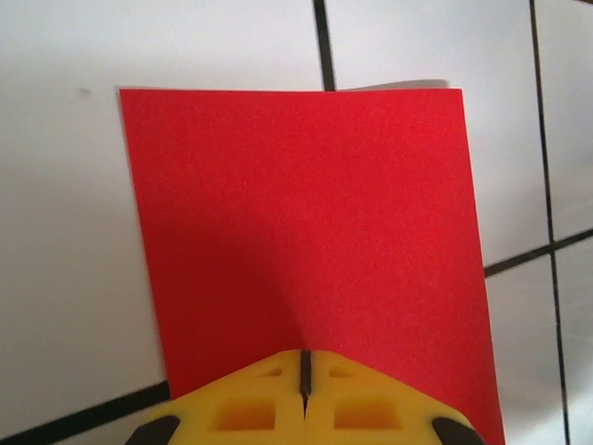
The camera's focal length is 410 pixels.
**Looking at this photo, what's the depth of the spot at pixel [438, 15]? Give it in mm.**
122mm

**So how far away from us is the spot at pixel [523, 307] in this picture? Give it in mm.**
147mm

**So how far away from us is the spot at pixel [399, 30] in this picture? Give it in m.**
0.114m

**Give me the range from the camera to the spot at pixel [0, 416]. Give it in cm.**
6.7cm

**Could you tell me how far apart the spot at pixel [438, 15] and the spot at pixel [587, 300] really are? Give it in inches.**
5.4in

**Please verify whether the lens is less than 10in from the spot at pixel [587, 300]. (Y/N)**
Y

